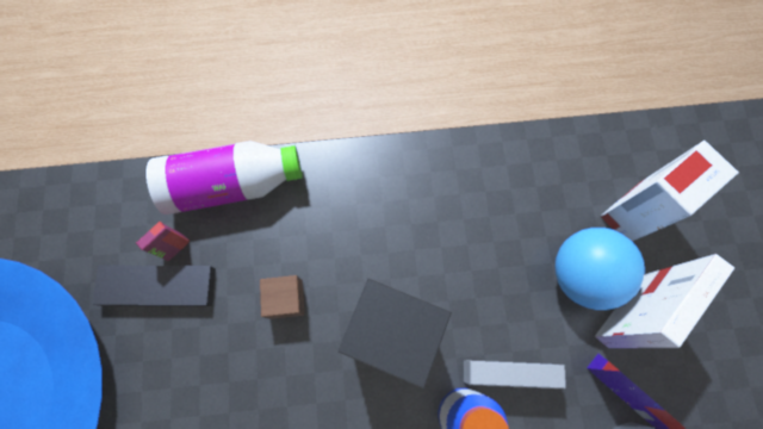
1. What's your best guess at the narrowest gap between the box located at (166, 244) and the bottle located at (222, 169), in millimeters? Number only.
15
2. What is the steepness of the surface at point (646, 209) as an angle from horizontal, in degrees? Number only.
90
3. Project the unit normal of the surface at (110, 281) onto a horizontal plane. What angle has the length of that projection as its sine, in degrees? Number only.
0
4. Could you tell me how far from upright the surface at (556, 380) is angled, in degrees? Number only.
89
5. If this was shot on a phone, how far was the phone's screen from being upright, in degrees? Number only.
74
